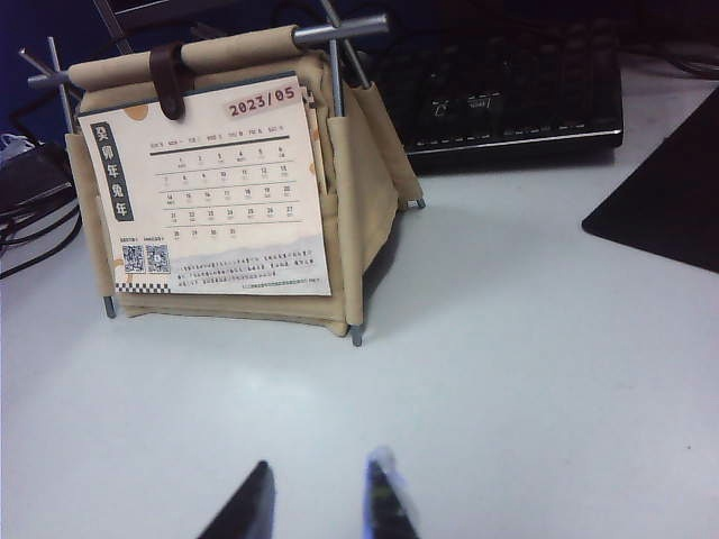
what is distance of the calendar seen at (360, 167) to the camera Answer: It's 11.0 inches away.
